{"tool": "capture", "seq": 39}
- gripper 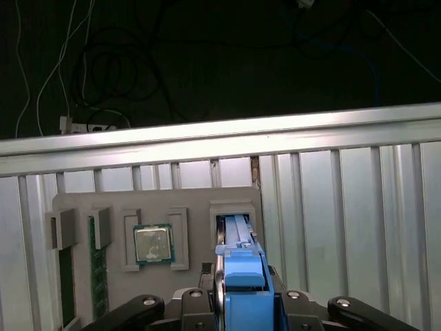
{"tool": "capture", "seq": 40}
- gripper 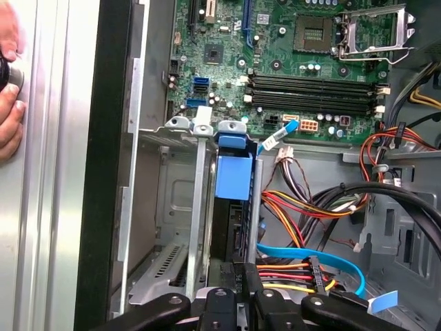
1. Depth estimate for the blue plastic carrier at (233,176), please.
6.6 inches.
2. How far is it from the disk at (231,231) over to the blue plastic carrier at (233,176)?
1.4 inches.
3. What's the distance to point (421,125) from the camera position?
12.2 inches.
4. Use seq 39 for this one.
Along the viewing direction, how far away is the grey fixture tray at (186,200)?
10.6 inches.
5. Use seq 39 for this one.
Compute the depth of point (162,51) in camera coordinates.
43.5 inches.
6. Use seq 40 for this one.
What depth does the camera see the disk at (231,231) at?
6.8 inches.
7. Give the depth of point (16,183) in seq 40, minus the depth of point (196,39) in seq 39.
-30.1 inches.
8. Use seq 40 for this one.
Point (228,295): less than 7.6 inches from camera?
Yes.
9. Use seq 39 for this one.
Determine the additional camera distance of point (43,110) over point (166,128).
33.7 inches.
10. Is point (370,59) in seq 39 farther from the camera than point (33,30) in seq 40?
Yes.
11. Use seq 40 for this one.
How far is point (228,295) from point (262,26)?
11.5 inches.
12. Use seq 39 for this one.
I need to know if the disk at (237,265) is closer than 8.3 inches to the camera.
Yes.
